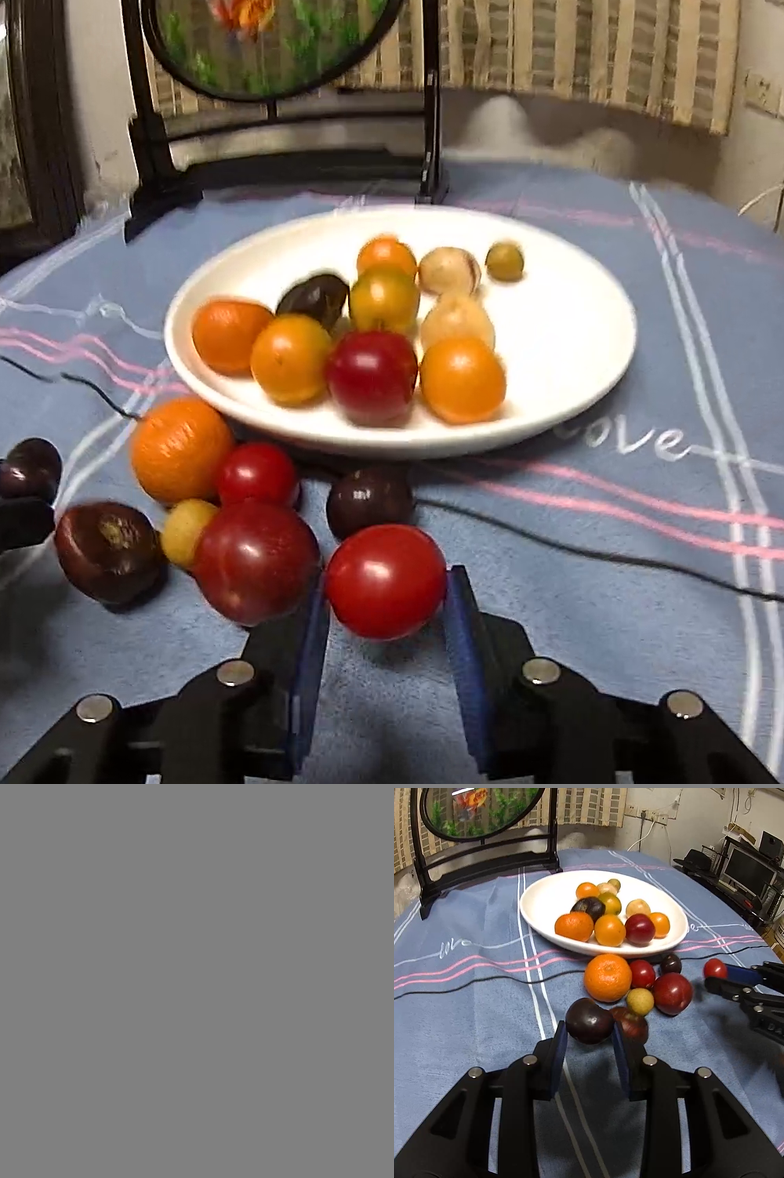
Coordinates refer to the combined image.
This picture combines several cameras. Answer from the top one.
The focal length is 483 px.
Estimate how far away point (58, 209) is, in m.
1.108
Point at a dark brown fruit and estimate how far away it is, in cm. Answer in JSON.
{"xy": [107, 551], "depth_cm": 14.7}
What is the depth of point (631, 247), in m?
0.332
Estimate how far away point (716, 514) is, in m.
0.164
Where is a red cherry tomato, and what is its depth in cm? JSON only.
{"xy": [385, 581], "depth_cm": 10.9}
